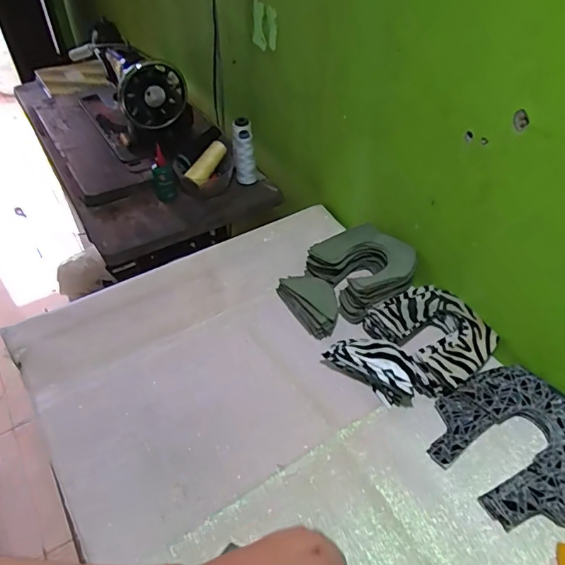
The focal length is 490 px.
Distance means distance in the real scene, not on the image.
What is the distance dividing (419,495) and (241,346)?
31.9cm

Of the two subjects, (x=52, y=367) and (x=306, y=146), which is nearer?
(x=52, y=367)

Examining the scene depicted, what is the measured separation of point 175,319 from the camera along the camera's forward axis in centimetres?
80.0

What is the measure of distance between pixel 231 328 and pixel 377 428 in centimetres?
26.8

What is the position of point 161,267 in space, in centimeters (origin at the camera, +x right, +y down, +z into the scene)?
(-21.8, -2.6, 88.1)

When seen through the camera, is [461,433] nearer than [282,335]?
Yes

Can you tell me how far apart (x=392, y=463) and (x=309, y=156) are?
0.651 meters

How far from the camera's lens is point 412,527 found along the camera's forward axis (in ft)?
1.868

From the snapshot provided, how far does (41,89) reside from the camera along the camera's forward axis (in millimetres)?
1433

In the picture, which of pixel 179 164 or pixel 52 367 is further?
pixel 179 164

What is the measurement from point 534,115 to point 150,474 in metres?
0.620

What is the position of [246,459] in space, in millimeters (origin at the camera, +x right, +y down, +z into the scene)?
(-47, 228, 630)

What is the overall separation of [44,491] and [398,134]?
1421 mm

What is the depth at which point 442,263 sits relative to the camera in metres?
0.780

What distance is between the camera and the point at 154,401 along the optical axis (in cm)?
69.2

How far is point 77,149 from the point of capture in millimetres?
1151

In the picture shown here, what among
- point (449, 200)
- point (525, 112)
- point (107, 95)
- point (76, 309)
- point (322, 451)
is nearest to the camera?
point (525, 112)

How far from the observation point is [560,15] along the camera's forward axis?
0.487 meters

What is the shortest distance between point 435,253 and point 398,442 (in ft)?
0.992

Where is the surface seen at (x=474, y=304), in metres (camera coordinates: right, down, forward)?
(0.295, 0.033, 0.753)

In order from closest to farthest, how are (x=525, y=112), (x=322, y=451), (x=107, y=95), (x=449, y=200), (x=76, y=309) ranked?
(x=525, y=112) → (x=322, y=451) → (x=449, y=200) → (x=76, y=309) → (x=107, y=95)

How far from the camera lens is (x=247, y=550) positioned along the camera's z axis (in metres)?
0.388

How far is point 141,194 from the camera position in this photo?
1.063m
